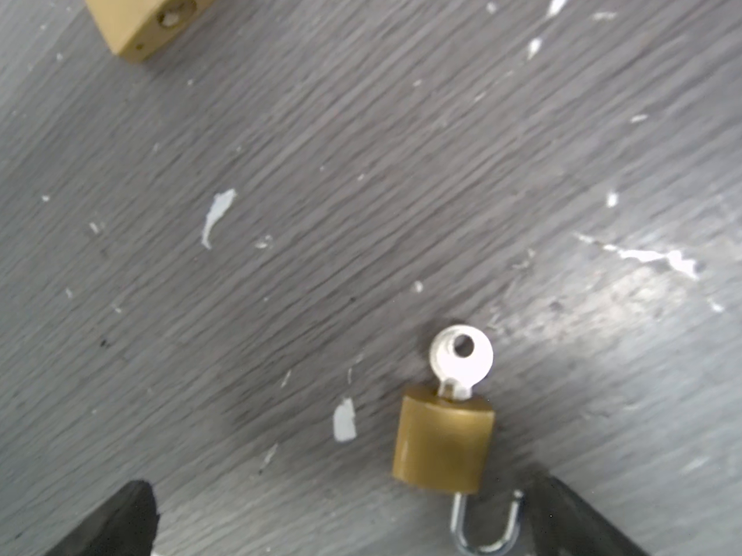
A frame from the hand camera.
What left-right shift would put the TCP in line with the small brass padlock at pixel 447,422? right 2.5 cm
